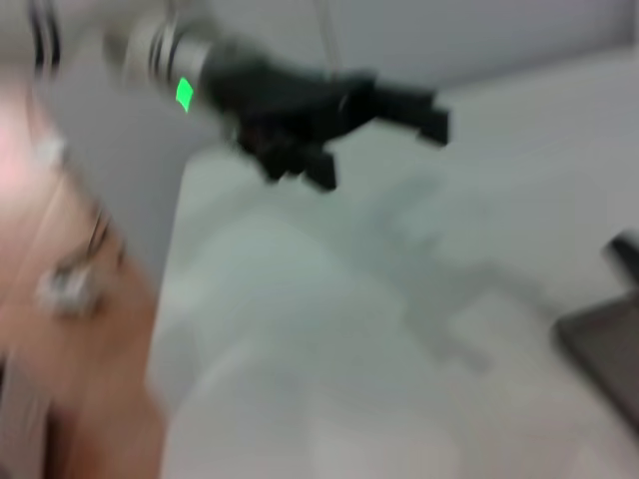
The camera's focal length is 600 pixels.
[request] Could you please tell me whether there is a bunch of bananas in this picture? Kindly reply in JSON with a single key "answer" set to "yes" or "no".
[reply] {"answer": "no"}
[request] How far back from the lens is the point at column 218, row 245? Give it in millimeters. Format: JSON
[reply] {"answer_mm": 651}
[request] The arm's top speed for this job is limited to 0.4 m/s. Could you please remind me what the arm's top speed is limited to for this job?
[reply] 0.4 m/s
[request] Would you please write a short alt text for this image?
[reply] A blurry view of a dark robotic gripper casting a shadow on a pale tabletop.
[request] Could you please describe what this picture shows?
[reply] The out-of-focus picture shows a dark gripper with a small green light reaching over a whitish table, with a dark object at the right edge and a brownish-orange floor at the left.
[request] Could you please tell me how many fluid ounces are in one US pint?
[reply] There are 16 US fluid ounces in one US liquid pint.
